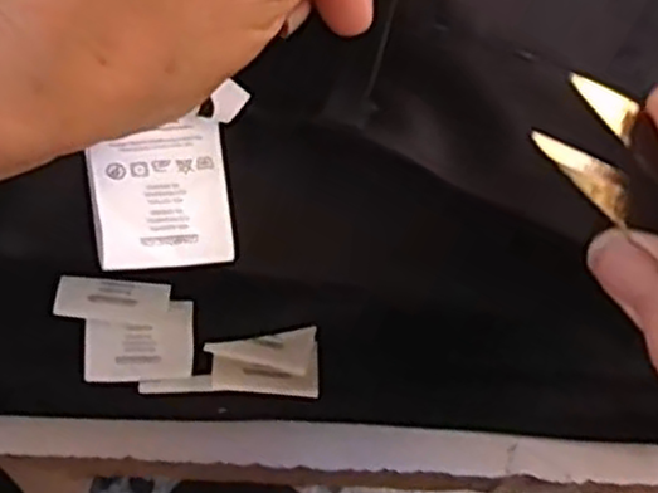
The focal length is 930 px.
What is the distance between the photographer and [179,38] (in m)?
0.19

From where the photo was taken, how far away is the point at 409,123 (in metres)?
0.24

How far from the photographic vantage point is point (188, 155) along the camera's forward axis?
0.25m

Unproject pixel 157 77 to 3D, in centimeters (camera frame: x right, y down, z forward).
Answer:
(-3.6, -3.5, 19.3)

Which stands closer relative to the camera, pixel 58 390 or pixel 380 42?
pixel 380 42

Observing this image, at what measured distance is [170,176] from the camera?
247 millimetres

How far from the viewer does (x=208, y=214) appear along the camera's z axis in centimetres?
24.8

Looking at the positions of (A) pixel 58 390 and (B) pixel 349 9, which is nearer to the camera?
(B) pixel 349 9

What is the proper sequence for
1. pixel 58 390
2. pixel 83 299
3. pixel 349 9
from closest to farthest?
pixel 349 9 < pixel 83 299 < pixel 58 390

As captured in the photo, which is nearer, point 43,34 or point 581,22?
point 43,34

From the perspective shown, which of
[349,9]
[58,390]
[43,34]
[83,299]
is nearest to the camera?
[43,34]

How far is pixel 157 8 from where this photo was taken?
186 millimetres

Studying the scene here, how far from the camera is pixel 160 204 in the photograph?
24.4cm

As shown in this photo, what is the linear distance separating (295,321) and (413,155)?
9.7cm

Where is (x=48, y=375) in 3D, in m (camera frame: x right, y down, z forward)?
(-0.104, 0.048, 0.342)

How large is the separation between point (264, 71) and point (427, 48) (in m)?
0.04

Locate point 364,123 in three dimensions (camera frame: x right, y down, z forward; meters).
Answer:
(0.009, -0.031, 0.236)

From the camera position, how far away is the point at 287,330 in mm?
313

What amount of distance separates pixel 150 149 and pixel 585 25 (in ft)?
0.40

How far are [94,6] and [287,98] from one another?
7.2 centimetres

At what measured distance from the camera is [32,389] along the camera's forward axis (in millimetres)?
344

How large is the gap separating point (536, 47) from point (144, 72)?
0.357 feet

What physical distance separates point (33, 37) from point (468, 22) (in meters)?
0.11
